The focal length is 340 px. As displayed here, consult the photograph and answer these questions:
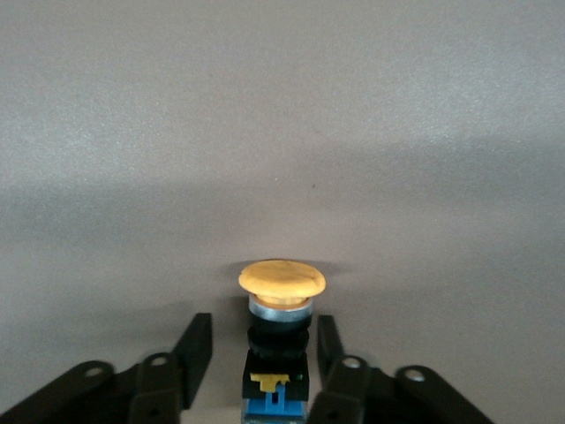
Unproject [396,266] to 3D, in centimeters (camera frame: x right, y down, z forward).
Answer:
(5.6, 2.6, 17.3)

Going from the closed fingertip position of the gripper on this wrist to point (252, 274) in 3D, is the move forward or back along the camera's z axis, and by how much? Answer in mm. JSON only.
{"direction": "back", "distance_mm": 19}

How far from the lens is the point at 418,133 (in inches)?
6.41

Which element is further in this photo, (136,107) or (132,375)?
(136,107)

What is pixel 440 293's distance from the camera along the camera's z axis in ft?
0.573

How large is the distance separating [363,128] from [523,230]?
0.314ft

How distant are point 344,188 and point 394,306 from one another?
66 millimetres

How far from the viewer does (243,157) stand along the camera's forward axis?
16.5 cm

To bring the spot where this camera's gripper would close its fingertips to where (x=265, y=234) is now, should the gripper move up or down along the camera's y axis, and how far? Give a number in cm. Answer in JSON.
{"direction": "up", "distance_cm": 5.3}

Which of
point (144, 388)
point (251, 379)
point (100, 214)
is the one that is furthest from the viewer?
point (100, 214)

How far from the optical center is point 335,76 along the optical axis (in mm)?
159

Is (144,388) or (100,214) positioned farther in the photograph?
(100,214)

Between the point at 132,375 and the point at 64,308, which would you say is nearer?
the point at 132,375

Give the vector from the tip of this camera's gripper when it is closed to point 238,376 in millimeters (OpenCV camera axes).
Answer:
(-15, 24, 19)

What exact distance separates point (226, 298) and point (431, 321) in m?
0.107

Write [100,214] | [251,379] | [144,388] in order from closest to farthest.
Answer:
[144,388] < [251,379] < [100,214]

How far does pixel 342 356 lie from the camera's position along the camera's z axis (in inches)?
4.79

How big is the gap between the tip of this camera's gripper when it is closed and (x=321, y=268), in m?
0.046

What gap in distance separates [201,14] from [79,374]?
152 millimetres

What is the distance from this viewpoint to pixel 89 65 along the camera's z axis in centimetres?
15.8

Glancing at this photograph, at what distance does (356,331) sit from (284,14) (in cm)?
15.8

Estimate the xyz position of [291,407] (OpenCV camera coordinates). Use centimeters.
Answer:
(0.3, 8.2, 14.5)

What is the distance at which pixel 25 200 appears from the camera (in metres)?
0.169

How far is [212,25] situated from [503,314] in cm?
20.3

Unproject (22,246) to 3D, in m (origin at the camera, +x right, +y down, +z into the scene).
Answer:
(-0.133, 0.015, 0.172)

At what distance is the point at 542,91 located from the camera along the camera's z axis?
15.9 cm

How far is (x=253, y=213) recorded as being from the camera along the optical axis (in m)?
0.169
